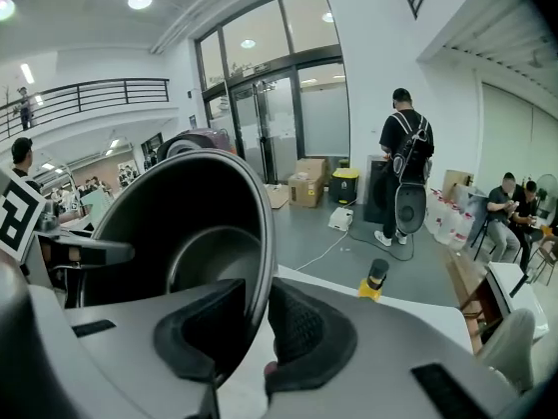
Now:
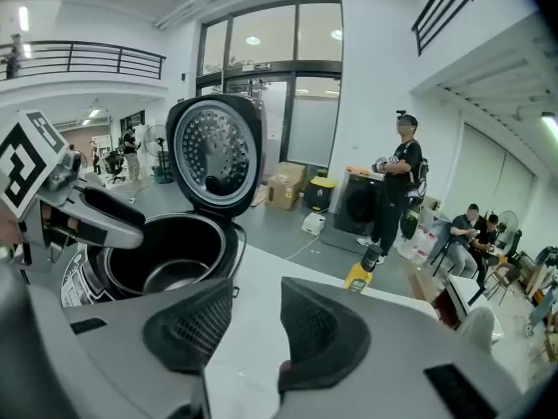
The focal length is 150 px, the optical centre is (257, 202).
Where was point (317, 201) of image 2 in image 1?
[343, 194]
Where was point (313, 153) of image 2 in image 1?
[331, 144]
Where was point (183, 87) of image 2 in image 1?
[191, 104]
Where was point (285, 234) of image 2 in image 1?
[312, 234]
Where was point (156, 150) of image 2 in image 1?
hidden
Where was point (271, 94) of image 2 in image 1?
[278, 92]
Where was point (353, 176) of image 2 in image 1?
[376, 162]
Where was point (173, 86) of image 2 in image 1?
[182, 105]
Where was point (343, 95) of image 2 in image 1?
[349, 78]
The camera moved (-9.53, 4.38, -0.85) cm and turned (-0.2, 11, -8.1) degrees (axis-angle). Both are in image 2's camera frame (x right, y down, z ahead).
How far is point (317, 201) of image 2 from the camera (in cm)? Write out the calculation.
Same point in image 1: (343, 194)
Lens distortion: too large to triangulate
Depth ≈ 250.4 cm
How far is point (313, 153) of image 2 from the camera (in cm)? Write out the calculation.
Same point in image 1: (331, 144)
Lens distortion: too large to triangulate
Depth ≈ 281.3 cm
